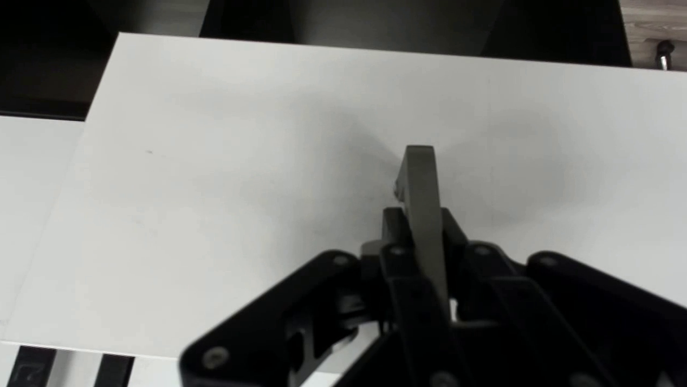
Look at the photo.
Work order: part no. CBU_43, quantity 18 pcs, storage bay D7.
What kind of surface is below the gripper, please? A flat, plain white board.
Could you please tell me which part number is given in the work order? The part number given is CBU_43.
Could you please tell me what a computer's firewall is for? Blocking unwanted network traffic.
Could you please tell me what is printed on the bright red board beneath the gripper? The board is white, not red.
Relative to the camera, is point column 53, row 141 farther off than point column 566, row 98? Yes
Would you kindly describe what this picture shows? A black robotic gripper holds an upright, flat grey piece over a large white board, with dark areas behind it.
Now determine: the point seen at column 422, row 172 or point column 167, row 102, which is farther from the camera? Point column 167, row 102
